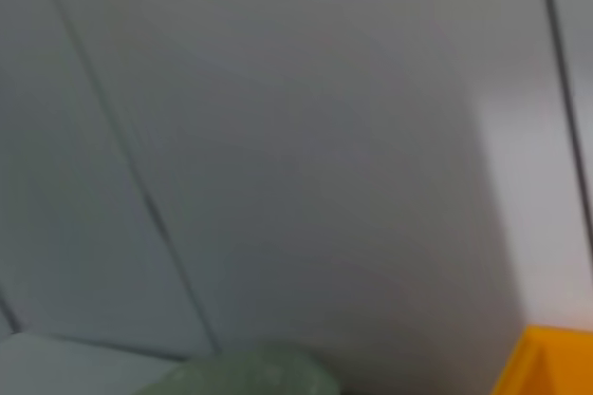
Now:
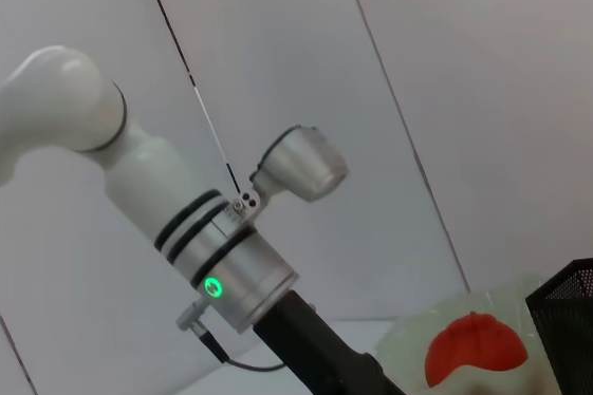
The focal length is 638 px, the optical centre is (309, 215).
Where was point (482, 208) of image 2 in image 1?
[225, 267]
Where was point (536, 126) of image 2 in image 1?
[284, 198]
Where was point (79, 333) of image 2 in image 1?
out of view
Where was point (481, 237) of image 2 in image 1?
[224, 295]
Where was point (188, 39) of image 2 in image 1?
out of view
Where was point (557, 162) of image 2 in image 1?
[305, 241]
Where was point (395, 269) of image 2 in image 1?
[132, 305]
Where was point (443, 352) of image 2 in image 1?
out of view
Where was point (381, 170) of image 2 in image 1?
[110, 198]
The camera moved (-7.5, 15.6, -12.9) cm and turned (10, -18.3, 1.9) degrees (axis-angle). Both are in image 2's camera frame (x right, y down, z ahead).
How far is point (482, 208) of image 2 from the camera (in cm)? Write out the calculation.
Match in image 1: (225, 267)
Lens distortion: small
Without the rotation = (225, 267) rotated by (-10, 18.3, -1.9) degrees = (436, 383)
Shift in y = 383 - 208 = 175 px
Pixels from centre = 383 - 215 = 168 px
Depth = (focal length * move down - pixels from centre * move ahead) / shift = (638 * 15.6 - 168 * (-12.9)) / 175 = (9952.8 - (-2167.2)) / 175 = 12120 / 175 = 69.3 cm
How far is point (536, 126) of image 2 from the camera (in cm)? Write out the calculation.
Match in image 1: (284, 198)
Lens distortion: small
Without the rotation = (284, 198) rotated by (-10, 18.3, -1.9) degrees = (495, 310)
Shift in y = 310 - 126 = 184 px
Pixels from centre = 310 - 215 = 95 px
Depth = (focal length * move down - pixels from centre * move ahead) / shift = (638 * 15.6 - 95 * (-12.9)) / 184 = (9952.8 - (-1225.5)) / 184 = 11178.3 / 184 = 60.8 cm
